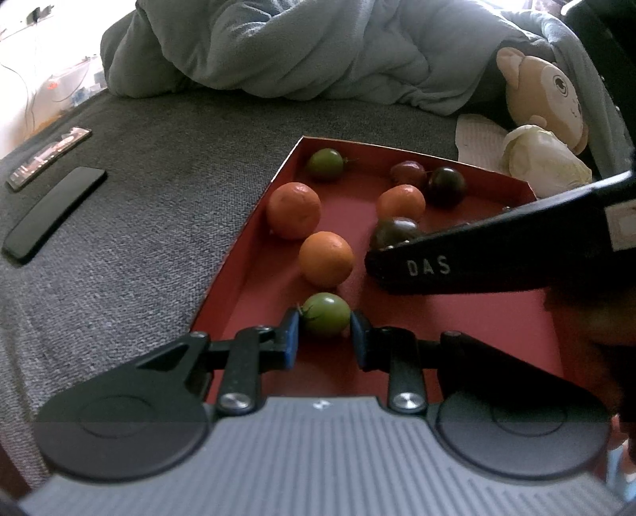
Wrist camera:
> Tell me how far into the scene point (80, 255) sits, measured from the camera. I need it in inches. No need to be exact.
7 inches
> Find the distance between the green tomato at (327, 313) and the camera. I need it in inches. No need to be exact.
6 inches
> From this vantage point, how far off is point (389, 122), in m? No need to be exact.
0.38 metres
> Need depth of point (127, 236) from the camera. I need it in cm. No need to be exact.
21 centimetres
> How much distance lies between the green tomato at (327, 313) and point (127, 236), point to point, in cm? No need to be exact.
18 centimetres
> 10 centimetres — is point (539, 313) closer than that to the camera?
no
